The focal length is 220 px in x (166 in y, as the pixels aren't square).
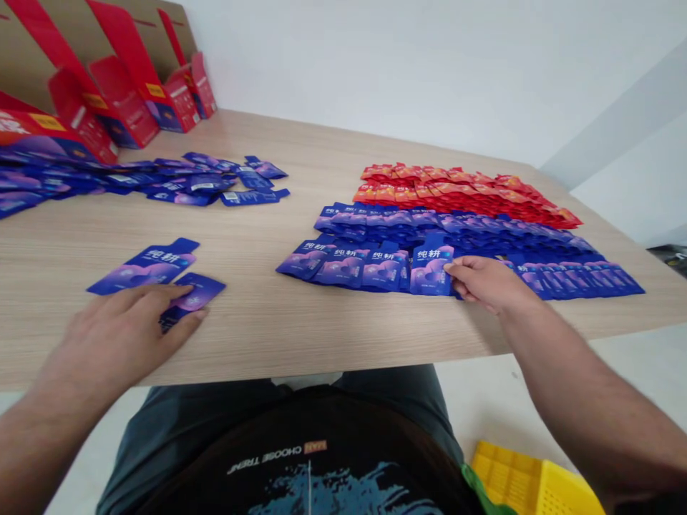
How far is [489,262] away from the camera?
296mm

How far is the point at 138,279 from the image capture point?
33.4cm

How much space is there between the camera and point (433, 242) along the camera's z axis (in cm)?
37.0

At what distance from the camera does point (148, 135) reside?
0.605 meters

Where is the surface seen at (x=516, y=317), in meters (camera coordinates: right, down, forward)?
(0.211, 0.097, 0.250)

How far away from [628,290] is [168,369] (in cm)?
81.2

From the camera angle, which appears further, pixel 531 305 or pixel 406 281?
pixel 406 281

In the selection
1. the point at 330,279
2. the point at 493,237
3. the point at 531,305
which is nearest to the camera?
the point at 531,305

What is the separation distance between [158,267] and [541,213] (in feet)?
2.757

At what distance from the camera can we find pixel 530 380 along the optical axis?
0.245 meters

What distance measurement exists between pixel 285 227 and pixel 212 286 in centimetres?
18.7

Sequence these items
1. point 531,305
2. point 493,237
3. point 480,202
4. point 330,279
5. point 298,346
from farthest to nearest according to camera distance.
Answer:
point 480,202 → point 493,237 → point 330,279 → point 298,346 → point 531,305

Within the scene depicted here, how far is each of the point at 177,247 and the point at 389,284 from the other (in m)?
0.346

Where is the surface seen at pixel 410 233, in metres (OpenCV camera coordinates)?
(0.137, -0.065, 0.442)

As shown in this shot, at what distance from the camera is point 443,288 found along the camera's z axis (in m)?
0.329

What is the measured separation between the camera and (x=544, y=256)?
0.471 meters

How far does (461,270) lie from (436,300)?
0.362 feet

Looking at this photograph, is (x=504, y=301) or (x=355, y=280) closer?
(x=504, y=301)

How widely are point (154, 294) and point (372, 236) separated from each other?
0.345 m

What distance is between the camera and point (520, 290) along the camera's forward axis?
9.80 inches

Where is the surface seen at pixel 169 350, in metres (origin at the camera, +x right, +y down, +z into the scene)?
(-0.191, 0.138, 0.268)

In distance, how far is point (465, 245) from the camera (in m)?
0.456

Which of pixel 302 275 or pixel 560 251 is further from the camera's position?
pixel 560 251
